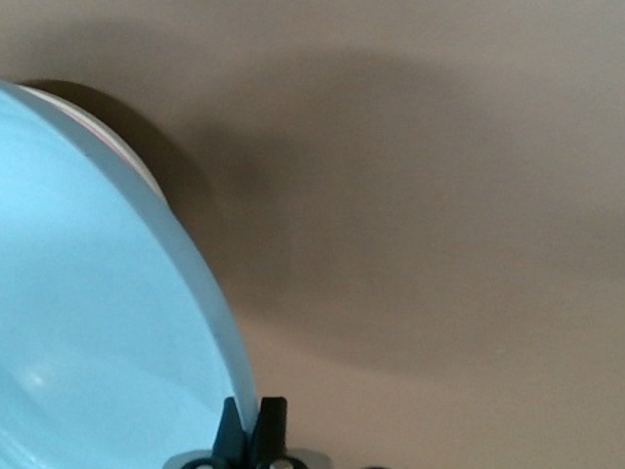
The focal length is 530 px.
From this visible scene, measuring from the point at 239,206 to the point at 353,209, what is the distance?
0.07m

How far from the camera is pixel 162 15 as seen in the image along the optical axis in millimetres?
278

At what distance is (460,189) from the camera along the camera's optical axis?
293 millimetres

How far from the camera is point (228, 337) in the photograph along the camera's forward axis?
0.483 ft

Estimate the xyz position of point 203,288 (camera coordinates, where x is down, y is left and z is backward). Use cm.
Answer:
(1.5, 3.0, -14.4)

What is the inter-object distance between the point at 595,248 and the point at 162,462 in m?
0.24

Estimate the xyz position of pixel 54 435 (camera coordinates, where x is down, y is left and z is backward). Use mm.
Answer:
(78, 101, -203)

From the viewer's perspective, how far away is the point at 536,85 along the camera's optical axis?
0.26 m

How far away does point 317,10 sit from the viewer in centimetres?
26.1

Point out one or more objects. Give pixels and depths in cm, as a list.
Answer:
- blue plate (26, 311): 18.5 cm

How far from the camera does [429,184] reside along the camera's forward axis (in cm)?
29.5

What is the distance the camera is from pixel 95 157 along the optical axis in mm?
132

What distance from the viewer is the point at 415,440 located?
0.40 metres

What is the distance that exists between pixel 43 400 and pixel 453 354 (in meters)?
0.25

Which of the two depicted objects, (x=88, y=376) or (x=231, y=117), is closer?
(x=88, y=376)

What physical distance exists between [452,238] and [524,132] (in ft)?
0.23

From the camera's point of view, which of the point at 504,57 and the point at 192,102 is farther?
the point at 192,102

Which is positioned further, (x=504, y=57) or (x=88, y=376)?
(x=504, y=57)
